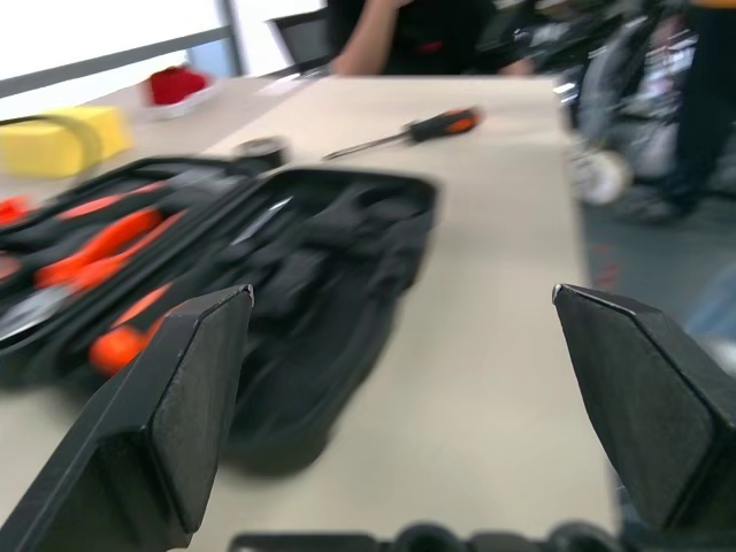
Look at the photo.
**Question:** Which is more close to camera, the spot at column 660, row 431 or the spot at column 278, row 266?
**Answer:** The spot at column 660, row 431.

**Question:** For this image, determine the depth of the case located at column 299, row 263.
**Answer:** Roughly 0.254 meters.

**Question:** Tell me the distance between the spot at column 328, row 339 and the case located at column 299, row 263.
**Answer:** Roughly 0.060 meters.

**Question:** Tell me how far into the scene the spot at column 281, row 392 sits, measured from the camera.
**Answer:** Roughly 0.188 meters.

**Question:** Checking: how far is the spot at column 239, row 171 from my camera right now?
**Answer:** Roughly 0.375 meters.

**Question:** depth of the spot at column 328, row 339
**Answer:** Roughly 0.211 meters.

